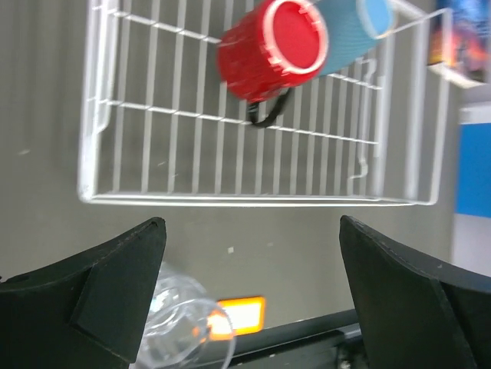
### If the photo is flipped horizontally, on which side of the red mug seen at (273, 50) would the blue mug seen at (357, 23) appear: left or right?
left

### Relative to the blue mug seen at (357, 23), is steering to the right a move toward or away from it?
toward

